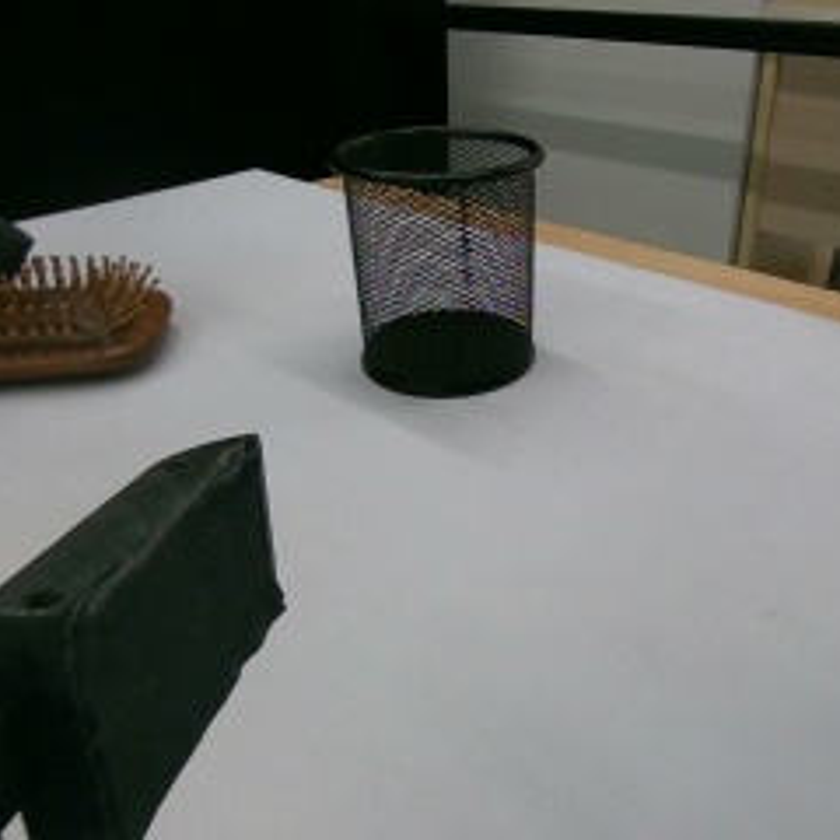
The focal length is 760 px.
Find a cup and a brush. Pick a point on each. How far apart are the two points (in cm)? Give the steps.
Cup: pixel (442, 264), depth ≈ 30.4 cm
Brush: pixel (22, 323), depth ≈ 34.9 cm
Offset in the image plane ≈ 20.1 cm
Depth offset = 34.9 − 30.4 = 4.5 cm
Total distance = √(offset in the image plane² + depth offset²) = √(20.1² + 4.5²) = 20.6 cm
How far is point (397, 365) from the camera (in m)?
0.335
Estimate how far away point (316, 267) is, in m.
0.474
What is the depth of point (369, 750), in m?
0.185
